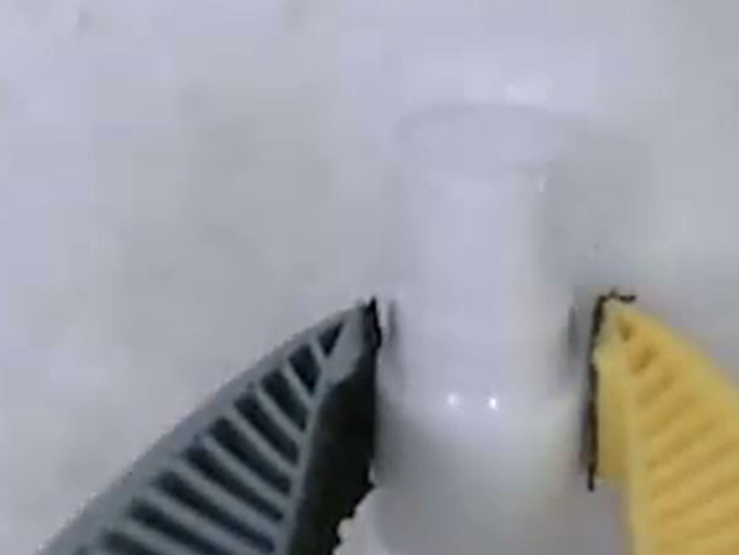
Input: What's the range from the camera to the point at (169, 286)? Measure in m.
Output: ~0.136 meters
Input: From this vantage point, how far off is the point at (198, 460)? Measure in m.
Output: ~0.109 meters
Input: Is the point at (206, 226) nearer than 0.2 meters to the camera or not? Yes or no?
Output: yes
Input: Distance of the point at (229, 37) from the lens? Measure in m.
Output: ~0.121 meters
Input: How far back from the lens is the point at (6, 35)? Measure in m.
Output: ~0.125 meters
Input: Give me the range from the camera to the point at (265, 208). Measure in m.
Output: ~0.130 meters
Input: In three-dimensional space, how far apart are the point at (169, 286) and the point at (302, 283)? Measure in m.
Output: ~0.015 meters
